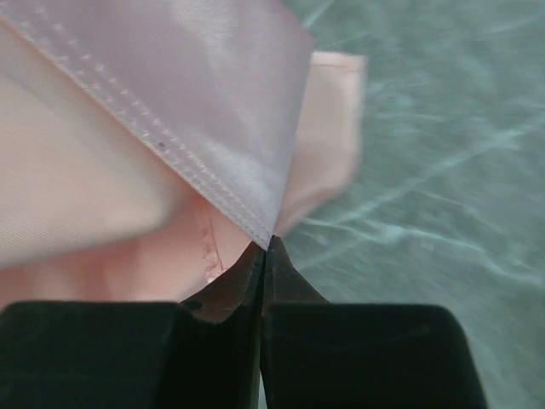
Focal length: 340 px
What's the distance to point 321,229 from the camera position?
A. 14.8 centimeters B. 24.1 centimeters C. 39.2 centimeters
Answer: B
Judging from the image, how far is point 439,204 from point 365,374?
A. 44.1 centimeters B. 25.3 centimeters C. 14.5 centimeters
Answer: B
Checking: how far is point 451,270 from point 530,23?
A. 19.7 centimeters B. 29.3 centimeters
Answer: A
